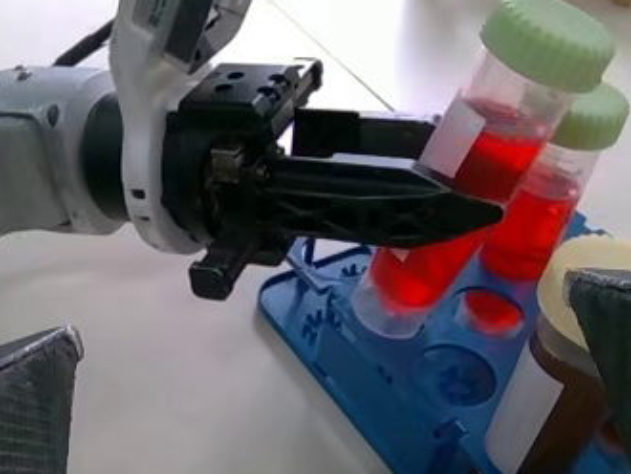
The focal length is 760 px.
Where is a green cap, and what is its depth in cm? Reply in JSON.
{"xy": [542, 37], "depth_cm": 19.8}
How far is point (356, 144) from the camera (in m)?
0.28
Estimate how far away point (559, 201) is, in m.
0.25
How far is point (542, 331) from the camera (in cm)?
19.2
